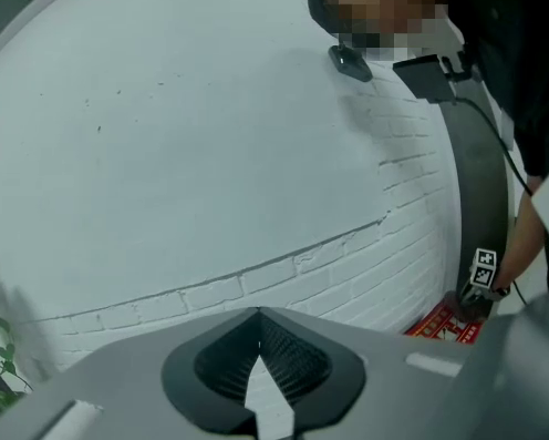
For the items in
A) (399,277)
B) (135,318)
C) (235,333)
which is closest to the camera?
(235,333)

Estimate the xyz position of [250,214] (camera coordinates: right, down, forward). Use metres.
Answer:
(-0.045, -0.011, 0.317)

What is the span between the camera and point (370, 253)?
39.5 cm

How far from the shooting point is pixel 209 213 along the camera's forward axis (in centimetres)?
29.9

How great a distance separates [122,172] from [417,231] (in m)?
0.78

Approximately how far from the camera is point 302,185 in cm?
33.7

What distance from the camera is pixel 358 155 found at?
36.5 centimetres

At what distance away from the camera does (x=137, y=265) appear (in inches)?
10.65

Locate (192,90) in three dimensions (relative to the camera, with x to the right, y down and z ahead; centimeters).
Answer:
(-16.2, -26.5, 27.1)

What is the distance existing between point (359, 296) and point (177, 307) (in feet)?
1.47

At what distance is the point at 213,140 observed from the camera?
290 millimetres

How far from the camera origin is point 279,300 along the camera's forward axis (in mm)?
347

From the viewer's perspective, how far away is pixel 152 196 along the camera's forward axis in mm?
271

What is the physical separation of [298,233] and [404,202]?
0.34 m

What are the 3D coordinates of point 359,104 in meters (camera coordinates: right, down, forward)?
(0.216, -0.295, 0.360)

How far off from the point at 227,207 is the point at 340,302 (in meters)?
0.36

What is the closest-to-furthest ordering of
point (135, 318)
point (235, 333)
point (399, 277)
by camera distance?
point (235, 333)
point (135, 318)
point (399, 277)

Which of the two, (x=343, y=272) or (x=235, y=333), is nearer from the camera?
(x=235, y=333)

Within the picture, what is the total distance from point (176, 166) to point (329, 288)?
0.42 meters

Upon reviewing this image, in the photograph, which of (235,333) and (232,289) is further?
(232,289)

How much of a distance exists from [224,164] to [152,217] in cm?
17.1

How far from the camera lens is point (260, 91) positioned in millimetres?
303

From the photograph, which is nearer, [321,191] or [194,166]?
[194,166]
